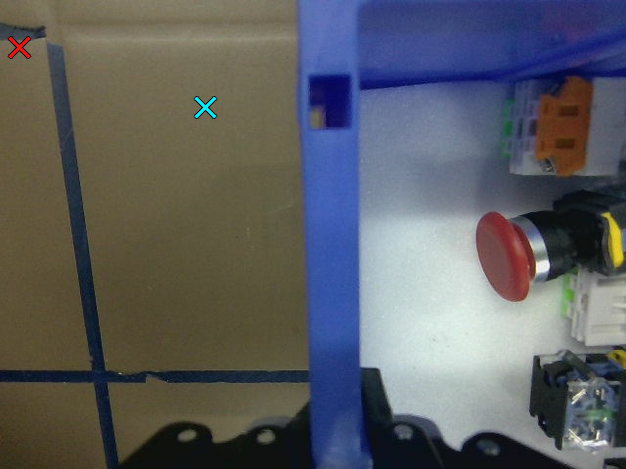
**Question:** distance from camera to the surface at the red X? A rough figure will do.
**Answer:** around 284 millimetres

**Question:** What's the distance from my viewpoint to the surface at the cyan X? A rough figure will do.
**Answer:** around 292 millimetres

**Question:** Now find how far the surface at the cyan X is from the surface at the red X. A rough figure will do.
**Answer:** around 122 millimetres

